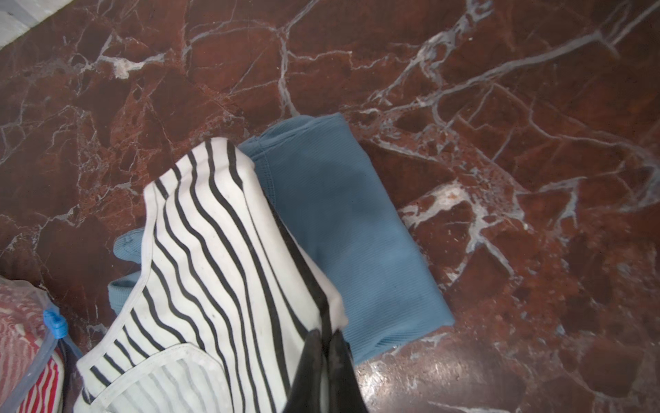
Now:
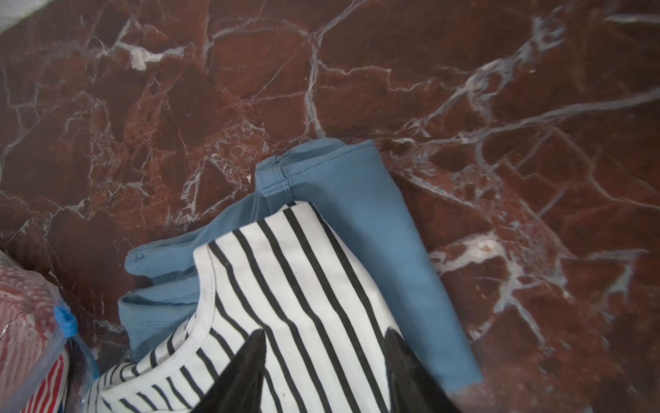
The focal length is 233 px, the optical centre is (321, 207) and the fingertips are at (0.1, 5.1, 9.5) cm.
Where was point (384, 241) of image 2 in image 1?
[355, 201]
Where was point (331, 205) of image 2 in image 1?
[306, 172]
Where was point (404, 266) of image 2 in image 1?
[376, 222]
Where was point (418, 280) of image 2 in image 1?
[389, 234]
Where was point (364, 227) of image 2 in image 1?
[337, 190]
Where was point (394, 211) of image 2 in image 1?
[365, 171]
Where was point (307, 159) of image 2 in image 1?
[282, 133]
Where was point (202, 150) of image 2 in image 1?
[187, 144]
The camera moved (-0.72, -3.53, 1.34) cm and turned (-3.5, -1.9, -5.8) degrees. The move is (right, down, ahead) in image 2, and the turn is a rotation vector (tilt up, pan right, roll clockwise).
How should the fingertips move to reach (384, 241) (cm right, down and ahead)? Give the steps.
In image 1: (355, 201)
Lens distortion: small
Without the rotation = (355, 201) rotated by (3.5, 1.9, 5.8) degrees = (364, 191)
Parallax in y = 191 - 241 = -50 px
Pixels from centre = 191 - 207 = -16 px
Depth = (focal length · move down - pixels from centre · move ahead) / parallax = (233 · (-3.53) - (-16) · 1.34) / (-50) = (-822.49 - (-21.44)) / (-50) = -801.05 / (-50) = 16.0 cm
Right of the camera = (x - centre x) · depth / focal length = (384 - 321) · 16.0 / 233 = 4.3 cm
Down from the camera = (y - centre y) · depth / focal length = (241 - 207) · 16.0 / 233 = 2.3 cm
Offset = (right, down, depth) - fingertips = (4.3, 2.3, 16.0) - (0.1, 5.1, 9.5) = (4.2, -2.8, 6.5) cm
Between the fingers? no
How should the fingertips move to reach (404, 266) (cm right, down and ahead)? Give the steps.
In image 1: (376, 222)
Lens distortion: small
Without the rotation = (376, 222) rotated by (3.5, 1.9, 5.8) degrees = (383, 214)
Parallax in y = 214 - 266 = -52 px
Pixels from centre = 214 - 207 = 7 px
Depth = (focal length · move down - pixels from centre · move ahead) / parallax = (233 · (-3.53) - 7 · 1.34) / (-52) = (-822.49 - 9.38) / (-52) = -831.87 / (-52) = 16.0 cm
Right of the camera ≈ 5.7 cm
Down from the camera ≈ 3.7 cm
Offset = (right, down, depth) - fingertips = (5.7, 3.7, 16.0) - (0.1, 5.1, 9.5) = (5.6, -1.4, 6.5) cm
Between the fingers? no
